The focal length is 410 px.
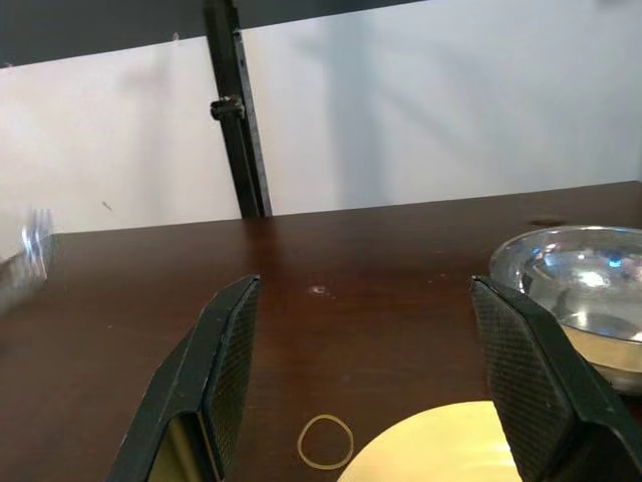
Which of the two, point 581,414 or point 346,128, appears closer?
point 581,414

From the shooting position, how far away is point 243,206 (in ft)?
2.451

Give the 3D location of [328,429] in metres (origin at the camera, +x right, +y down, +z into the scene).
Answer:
(0.005, 0.128, 0.268)

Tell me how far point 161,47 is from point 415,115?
52.5cm

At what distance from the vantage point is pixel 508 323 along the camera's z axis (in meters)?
0.088

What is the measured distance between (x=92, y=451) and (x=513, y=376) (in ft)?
0.998

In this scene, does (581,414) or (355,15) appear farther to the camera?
(355,15)

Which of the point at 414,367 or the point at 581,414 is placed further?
the point at 414,367

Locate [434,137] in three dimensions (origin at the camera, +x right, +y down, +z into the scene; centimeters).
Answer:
(23.0, -19.9, 82.4)

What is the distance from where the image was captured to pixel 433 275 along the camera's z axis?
431 mm

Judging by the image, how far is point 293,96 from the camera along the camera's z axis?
32.73 inches

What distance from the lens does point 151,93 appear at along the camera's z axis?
0.858m

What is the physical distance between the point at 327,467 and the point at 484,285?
19.1 centimetres

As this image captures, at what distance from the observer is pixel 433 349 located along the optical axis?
0.325 metres

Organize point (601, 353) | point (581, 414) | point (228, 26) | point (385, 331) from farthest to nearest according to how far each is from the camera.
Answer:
point (228, 26) > point (385, 331) > point (601, 353) > point (581, 414)

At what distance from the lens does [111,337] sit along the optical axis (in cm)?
40.8

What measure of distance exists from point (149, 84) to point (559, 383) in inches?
37.01

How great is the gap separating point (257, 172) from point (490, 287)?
66.9 cm

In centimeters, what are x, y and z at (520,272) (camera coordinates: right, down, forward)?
(15.9, 3.0, 32.5)

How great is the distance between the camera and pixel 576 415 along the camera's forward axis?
2.52 inches

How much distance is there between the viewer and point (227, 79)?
2.213ft

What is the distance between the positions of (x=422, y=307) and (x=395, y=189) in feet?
1.720

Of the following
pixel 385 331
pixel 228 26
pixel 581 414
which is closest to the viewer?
pixel 581 414
